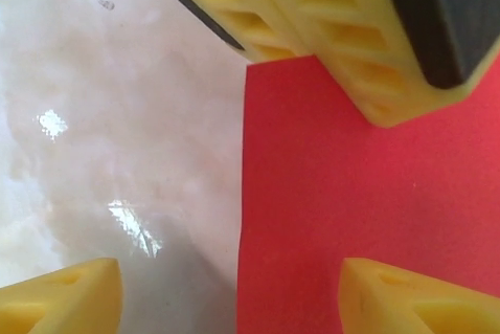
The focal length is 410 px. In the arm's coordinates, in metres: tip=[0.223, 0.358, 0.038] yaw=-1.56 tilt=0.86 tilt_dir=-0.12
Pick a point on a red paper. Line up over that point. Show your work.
Red paper: at (451, 196)
Where the gripper would land: (216, 283)
Error right in the image ≈ 0.060 m
Error up in the image ≈ 0.021 m
Image right, in the arm's axes = (cos(yaw), sin(yaw)) = (cos(-1.56), sin(-1.56)) = (0.011, -1.000)
Image up, in the arm's axes = (-sin(yaw), cos(yaw)) = (1.000, 0.011)
Move = error right * image right + error up * image up = 0.060 * (0.011, -1.000) + 0.021 * (1.000, 0.011) = (0.022, -0.060) m
Target = tip + move = (0.223, 0.358) + (0.022, -0.060) = (0.245, 0.298) m
Length of the move = sqrt(0.022^2 + (-0.060)^2) = 0.064 m
Already lined up (within 0.02 m)? 0.064 >= 0.02, so no
